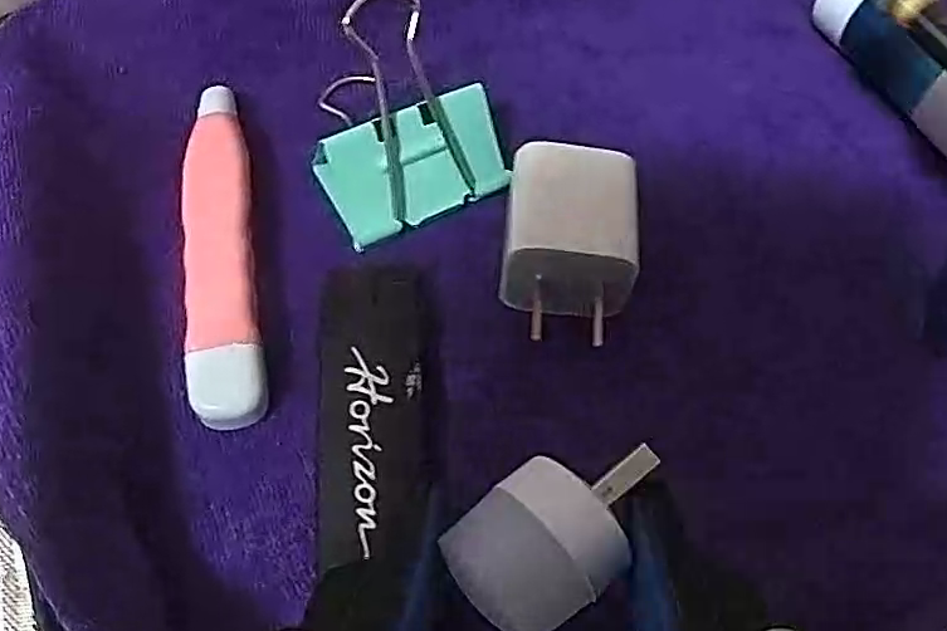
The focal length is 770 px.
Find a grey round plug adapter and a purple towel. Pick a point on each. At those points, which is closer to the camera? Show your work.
Grey round plug adapter: at (541, 543), depth ≈ 10.0 cm
Purple towel: at (841, 464), depth ≈ 16.3 cm
Comparison: 10.0 < 16.3
Answer: grey round plug adapter
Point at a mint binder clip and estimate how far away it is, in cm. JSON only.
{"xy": [429, 157], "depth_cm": 17.3}
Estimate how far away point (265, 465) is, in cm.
14.5
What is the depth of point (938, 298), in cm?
18.7
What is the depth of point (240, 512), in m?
0.14
